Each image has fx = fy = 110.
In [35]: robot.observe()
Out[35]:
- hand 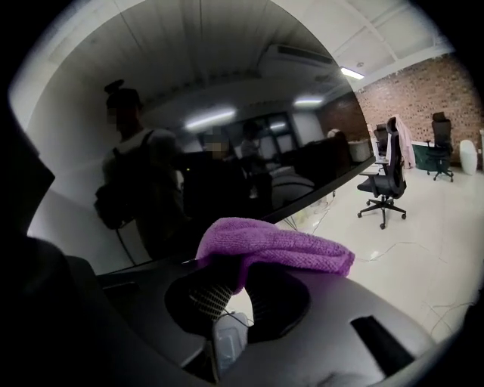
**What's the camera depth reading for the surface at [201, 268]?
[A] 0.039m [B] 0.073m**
B

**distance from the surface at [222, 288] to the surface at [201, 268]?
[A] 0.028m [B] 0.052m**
A

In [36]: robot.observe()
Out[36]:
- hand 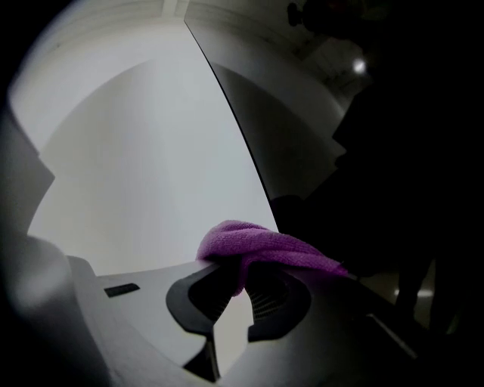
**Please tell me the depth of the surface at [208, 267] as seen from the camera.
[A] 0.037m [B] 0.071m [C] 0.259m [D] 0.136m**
B

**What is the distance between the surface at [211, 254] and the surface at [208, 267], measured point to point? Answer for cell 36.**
0.021m

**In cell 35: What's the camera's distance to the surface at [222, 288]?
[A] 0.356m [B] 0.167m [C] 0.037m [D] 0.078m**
D

